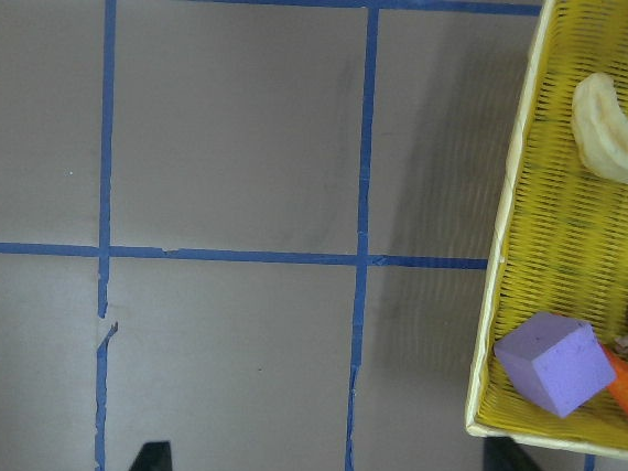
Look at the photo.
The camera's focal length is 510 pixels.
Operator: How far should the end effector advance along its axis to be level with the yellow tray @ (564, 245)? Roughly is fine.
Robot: 33 cm along the approach axis.
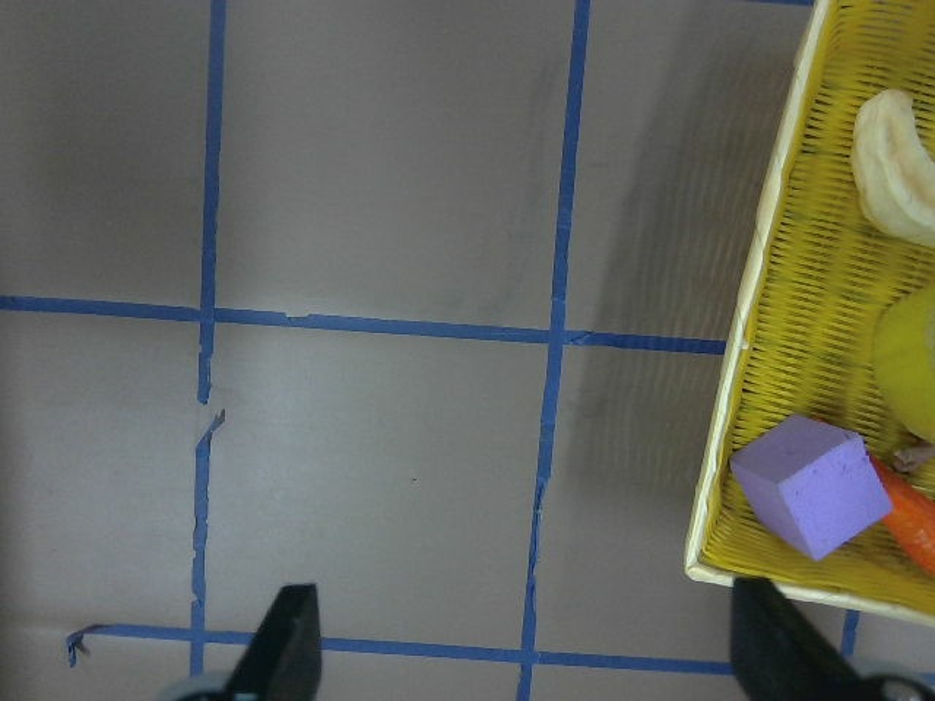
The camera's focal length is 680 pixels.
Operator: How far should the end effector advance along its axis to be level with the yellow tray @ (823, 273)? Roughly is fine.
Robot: 32 cm along the approach axis.
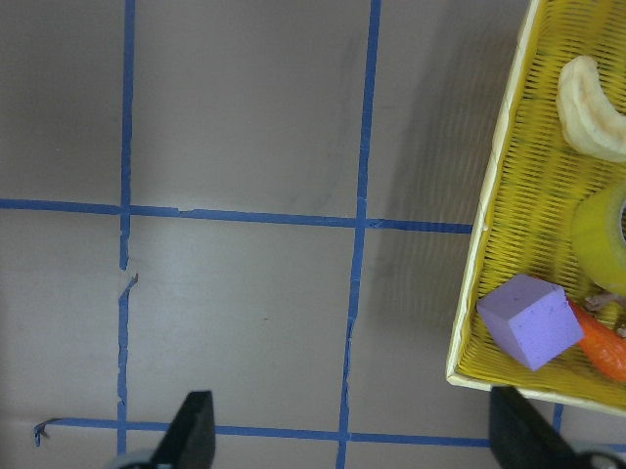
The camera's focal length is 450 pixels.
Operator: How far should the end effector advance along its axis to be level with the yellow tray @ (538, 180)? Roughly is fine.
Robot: 32 cm along the approach axis.
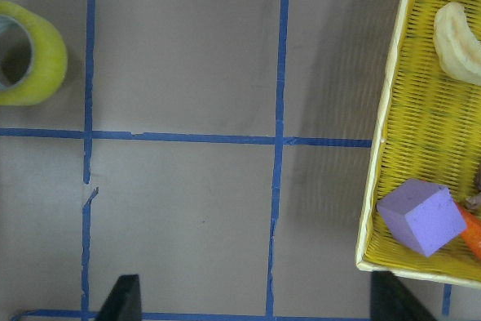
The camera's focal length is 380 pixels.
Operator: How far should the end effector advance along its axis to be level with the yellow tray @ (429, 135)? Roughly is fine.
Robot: 33 cm along the approach axis.
